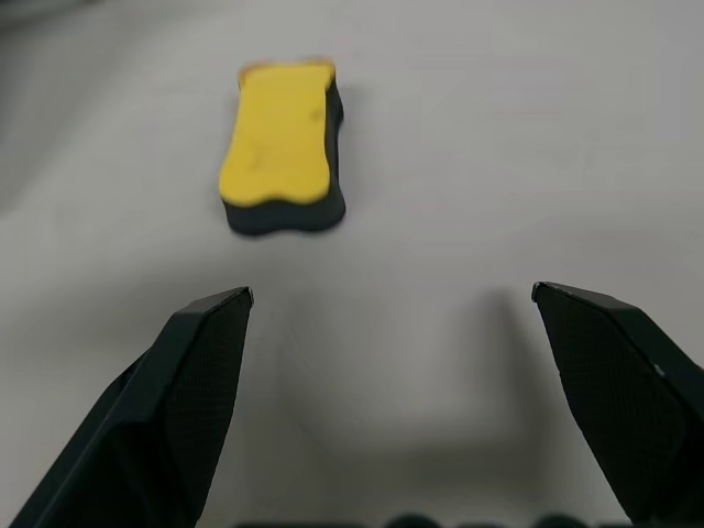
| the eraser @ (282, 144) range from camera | 14.0 centimetres. |
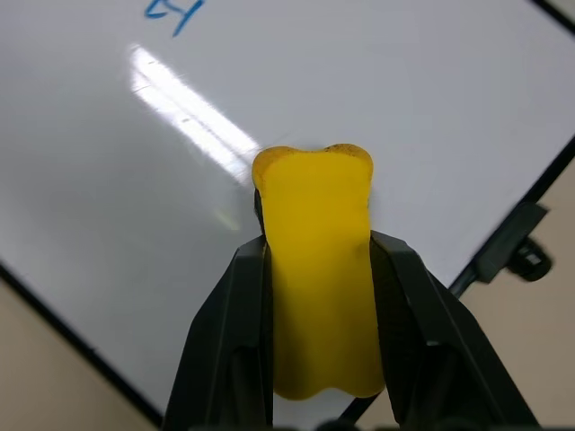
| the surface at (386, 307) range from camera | 8.0 centimetres. |
